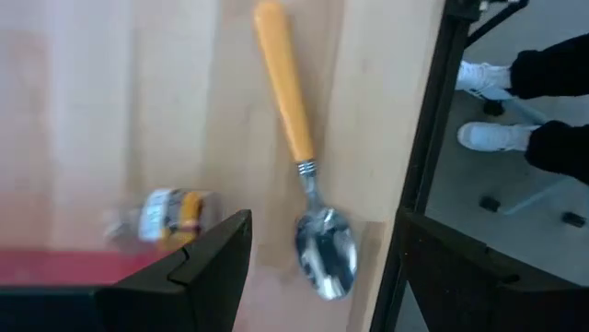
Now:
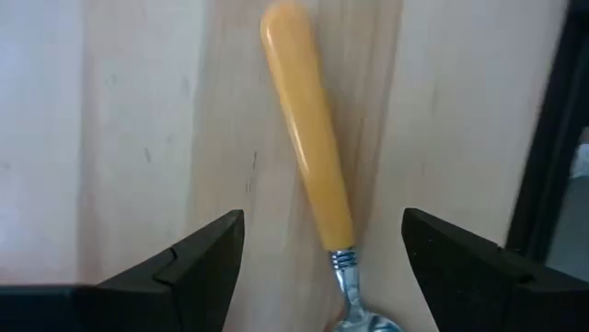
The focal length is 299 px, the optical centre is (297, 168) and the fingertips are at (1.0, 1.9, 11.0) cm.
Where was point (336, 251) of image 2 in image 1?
[301, 162]
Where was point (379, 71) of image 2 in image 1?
[329, 47]
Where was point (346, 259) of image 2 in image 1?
[308, 168]
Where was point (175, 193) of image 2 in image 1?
[194, 126]
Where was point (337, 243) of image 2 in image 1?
[303, 156]
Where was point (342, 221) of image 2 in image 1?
[306, 142]
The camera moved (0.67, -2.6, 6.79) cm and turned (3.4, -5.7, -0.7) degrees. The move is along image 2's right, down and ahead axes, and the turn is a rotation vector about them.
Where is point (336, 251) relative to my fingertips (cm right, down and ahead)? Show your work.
Same point in image 1: (301, 162)
Lens distortion: small
With the camera's turn undone = (301, 162) rotated by (-3.4, 5.7, 0.7) degrees = (331, 180)
Parallax in y = 180 - 251 = -71 px
Pixels from centre = 180 - 168 = 12 px
Depth = (focal length * move down - pixels from centre * move ahead) / parallax = (299 * (-2.6) - 12 * 6.79) / (-71) = (-777.4 - 81.48) / (-71) = -858.88 / (-71) = 12.1 cm
Right of the camera = (x - centre x) * depth / focal length = (336 - 297) * 12.1 / 299 = 1.6 cm
Down from the camera = (y - centre y) * depth / focal length = (251 - 168) * 12.1 / 299 = 3.4 cm
From the fingertips = (right, down, depth) - fingertips = (1.6, 3.4, 12.1) - (1.0, 1.9, 11.0) = (0.6, 1.5, 1.1) cm
Would closing now pinch that exact spot? maybe
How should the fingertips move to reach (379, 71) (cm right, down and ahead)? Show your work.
Same point in image 1: (329, 47)
Lens distortion: small
With the camera's turn undone = (329, 47) rotated by (-3.4, 5.7, 0.7) degrees = (360, 66)
Parallax in x = 360 - 379 = -19 px
Pixels from centre = 360 - 297 = 63 px
Depth = (focal length * move right - pixels from centre * move ahead) / parallax = (299 * 0.67 - 63 * 6.79) / (-19) = (200.33 - 427.77) / (-19) = -227.44 / (-19) = 12.0 cm
Right of the camera = (x - centre x) * depth / focal length = (379 - 297) * 12.0 / 299 = 3.3 cm
Down from the camera = (y - centre y) * depth / focal length = (71 - 168) * 12.0 / 299 = -3.9 cm
From the fingertips = (right, down, depth) - fingertips = (3.3, -3.9, 12.0) - (1.0, 1.9, 11.0) = (2.3, -5.8, 1.0) cm
Would closing now pinch that exact spot? no
